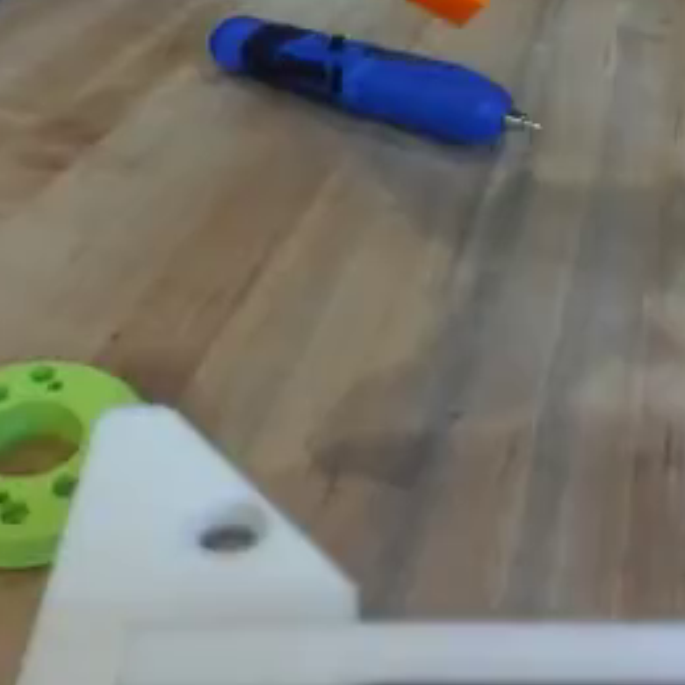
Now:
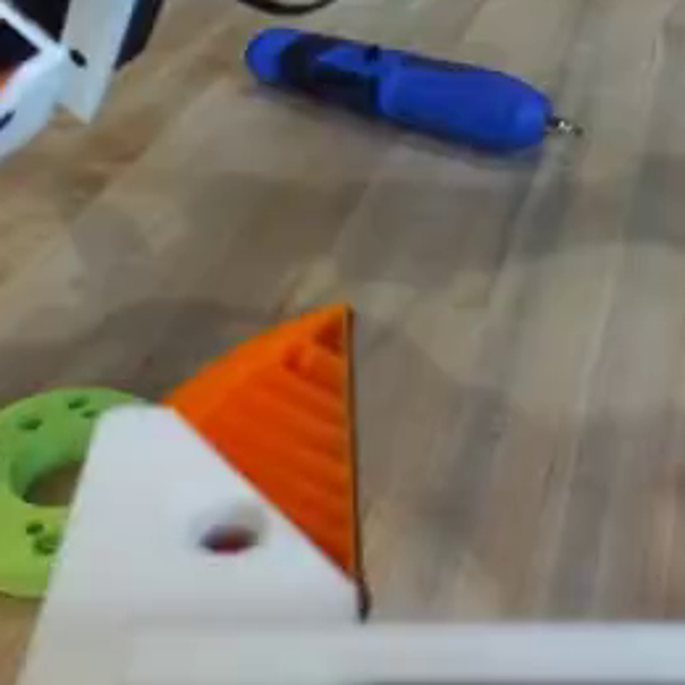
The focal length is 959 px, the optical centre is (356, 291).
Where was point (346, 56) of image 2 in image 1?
[309, 47]
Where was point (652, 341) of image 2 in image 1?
[608, 328]
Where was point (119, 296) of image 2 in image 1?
[84, 274]
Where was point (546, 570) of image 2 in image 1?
[507, 544]
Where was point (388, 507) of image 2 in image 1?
[354, 482]
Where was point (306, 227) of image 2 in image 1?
[271, 212]
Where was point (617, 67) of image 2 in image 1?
[574, 67]
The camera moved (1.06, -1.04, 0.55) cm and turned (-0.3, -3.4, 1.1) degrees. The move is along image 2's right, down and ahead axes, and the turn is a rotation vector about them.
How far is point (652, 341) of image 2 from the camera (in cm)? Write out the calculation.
Match in image 1: (608, 328)
Lens distortion: small
Without the rotation = (608, 328) rotated by (0.3, 3.4, -1.1) degrees = (670, 318)
Parallax in y = 318 - 341 = -23 px
Pixels from centre = 318 - 291 = 27 px
Depth = (focal length * move down - pixels from centre * move ahead) / parallax = (959 * (-1.04) - 27 * 0.55) / (-23) = (-997.36 - 14.85) / (-23) = -1012.21 / (-23) = 44.0 cm
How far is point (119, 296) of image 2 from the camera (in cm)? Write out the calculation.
Match in image 1: (84, 274)
Lens distortion: small
Without the rotation = (84, 274) rotated by (0.3, 3.4, -1.1) degrees = (144, 274)
Parallax in x = 144 - 119 = 25 px
Pixels from centre = 144 - 356 = -212 px
Depth = (focal length * move right - pixels from centre * move ahead) / parallax = (959 * 1.06 - (-212) * 0.55) / 25 = (1016.54 - (-116.6)) / 25 = 1133.14 / 25 = 45.3 cm
